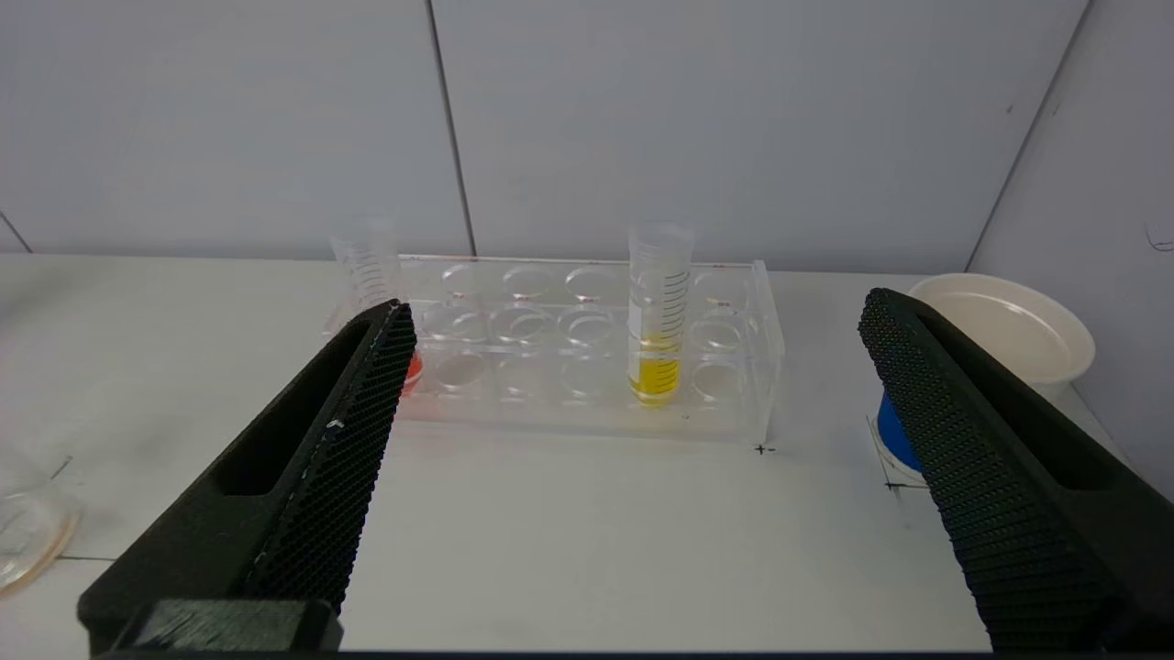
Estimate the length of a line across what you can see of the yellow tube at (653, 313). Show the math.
Actual size ~ 2.8 cm
Edge pixels: (628, 313), (685, 314)
Size in pixels = sqrt((685 - 628)**2 + (314 - 313)**2) = 57 px
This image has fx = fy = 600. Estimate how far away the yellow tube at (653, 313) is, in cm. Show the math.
Distance from the camera = focal length * actual size / size in pixels = 600 * 2.8 / 57 = 29.5 cm
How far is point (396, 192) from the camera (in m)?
0.462
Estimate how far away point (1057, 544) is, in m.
0.070
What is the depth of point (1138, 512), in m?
0.071
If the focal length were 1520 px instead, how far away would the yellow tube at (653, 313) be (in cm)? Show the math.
Distance from the camera = focal length * actual size / size in pixels = 1520 * 2.8 / 57 = 74.7 cm
